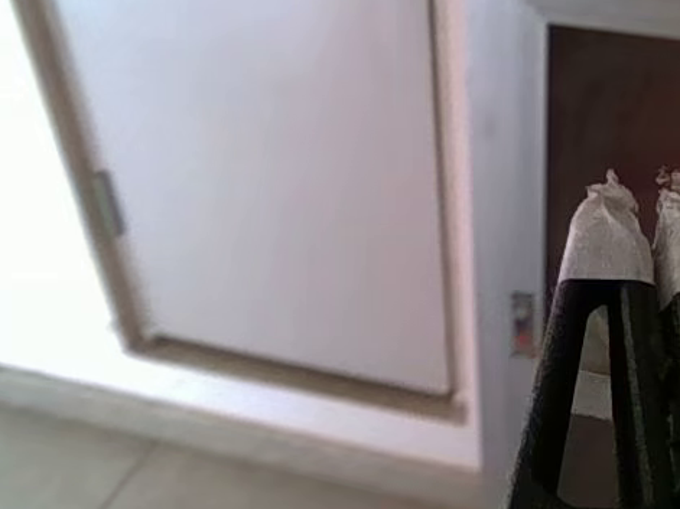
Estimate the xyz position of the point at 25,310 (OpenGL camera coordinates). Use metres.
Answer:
(-0.477, -0.089, -1.645)

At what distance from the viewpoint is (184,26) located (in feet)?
4.004

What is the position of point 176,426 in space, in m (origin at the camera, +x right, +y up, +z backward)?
(-0.254, -0.281, -1.652)

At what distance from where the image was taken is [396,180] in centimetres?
121.2

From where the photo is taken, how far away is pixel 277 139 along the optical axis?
49.50 inches

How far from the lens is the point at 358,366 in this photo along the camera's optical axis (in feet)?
4.762

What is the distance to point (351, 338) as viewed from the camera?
55.83 inches

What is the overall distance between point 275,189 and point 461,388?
1.271 ft

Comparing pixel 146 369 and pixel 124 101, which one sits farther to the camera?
pixel 146 369

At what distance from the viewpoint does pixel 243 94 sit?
124.1 cm

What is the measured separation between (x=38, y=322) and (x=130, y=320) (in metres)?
0.169

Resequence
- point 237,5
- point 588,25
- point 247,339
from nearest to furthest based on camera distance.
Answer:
point 588,25, point 237,5, point 247,339

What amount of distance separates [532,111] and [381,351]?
0.653 metres

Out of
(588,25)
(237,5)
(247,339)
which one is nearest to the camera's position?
(588,25)

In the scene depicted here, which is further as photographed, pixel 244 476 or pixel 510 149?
pixel 244 476

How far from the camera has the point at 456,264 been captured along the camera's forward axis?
1.248 m

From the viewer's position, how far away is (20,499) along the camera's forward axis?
1631 mm

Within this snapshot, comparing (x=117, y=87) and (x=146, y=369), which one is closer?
(x=117, y=87)

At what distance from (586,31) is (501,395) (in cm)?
44.6

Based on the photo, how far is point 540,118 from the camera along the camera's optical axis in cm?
82.0

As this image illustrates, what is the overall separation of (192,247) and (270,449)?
0.364m

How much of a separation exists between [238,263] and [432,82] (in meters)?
0.455

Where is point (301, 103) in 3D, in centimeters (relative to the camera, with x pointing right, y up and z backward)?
(-4.1, 18.7, -120.7)
